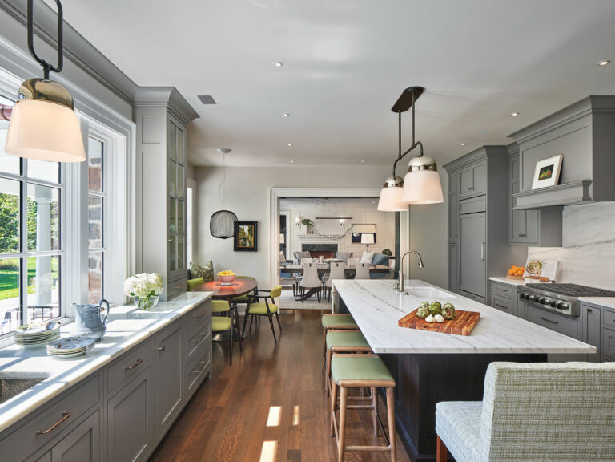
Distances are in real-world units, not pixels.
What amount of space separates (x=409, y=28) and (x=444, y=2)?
26 cm

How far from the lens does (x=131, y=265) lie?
281 centimetres

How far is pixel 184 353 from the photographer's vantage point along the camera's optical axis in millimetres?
2637

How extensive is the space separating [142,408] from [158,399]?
0.22 m

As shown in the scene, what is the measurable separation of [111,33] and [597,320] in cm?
422

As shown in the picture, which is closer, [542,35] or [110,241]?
[542,35]

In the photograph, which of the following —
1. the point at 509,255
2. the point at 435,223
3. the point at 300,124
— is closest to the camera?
the point at 300,124

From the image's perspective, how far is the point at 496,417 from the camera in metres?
1.22

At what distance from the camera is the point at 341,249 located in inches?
432

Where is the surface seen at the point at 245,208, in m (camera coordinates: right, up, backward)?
(-1.12, 0.41, -6.18)

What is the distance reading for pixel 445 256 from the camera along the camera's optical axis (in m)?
5.75

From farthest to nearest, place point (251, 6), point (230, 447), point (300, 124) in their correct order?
1. point (300, 124)
2. point (230, 447)
3. point (251, 6)

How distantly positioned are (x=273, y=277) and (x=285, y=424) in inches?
145

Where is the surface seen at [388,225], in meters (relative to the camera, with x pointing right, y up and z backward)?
(2.59, 0.17, -10.91)

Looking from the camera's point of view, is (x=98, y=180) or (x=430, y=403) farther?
(x=98, y=180)

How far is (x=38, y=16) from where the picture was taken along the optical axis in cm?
179

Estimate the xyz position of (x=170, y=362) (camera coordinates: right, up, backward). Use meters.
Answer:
(-0.95, -0.91, -2.36)

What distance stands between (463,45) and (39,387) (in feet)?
9.10

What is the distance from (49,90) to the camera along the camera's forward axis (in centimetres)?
116

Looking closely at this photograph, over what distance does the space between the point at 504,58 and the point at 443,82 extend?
17.8 inches

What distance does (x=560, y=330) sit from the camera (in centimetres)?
335

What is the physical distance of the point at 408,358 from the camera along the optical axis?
2207 millimetres
